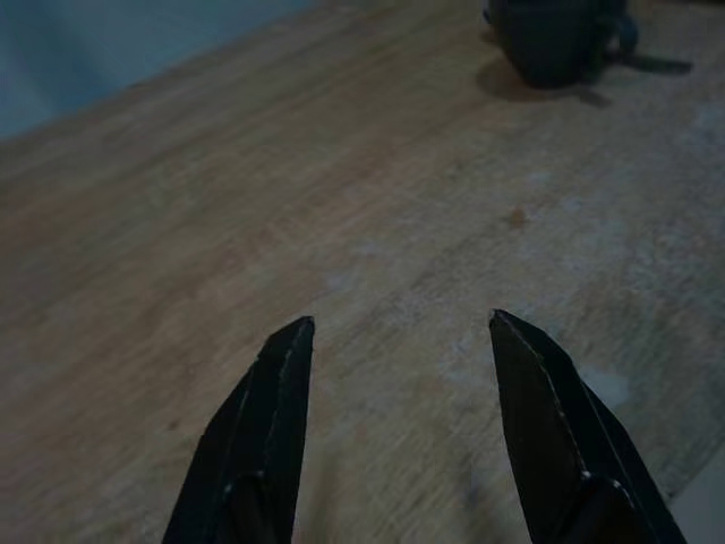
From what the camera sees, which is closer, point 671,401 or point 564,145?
point 671,401

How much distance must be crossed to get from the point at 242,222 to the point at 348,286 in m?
0.101

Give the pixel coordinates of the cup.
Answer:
(556, 40)

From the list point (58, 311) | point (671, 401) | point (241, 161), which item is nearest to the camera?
point (671, 401)

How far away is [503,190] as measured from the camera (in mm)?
269

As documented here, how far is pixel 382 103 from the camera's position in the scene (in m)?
0.381

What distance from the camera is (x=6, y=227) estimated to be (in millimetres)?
363

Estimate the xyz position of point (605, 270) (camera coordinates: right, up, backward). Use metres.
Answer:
(0.108, 0.000, -0.211)

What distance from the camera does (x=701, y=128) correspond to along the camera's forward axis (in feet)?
0.879

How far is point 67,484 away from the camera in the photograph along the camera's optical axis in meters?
0.194

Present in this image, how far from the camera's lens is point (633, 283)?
0.661ft

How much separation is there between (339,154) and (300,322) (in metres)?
0.251

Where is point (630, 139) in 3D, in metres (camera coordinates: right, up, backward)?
(0.157, 0.078, -0.276)

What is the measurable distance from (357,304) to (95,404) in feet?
0.440

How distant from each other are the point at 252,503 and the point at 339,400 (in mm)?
130

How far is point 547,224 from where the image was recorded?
24.0 centimetres

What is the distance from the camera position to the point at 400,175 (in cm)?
30.3

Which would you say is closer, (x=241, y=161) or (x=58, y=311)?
(x=58, y=311)
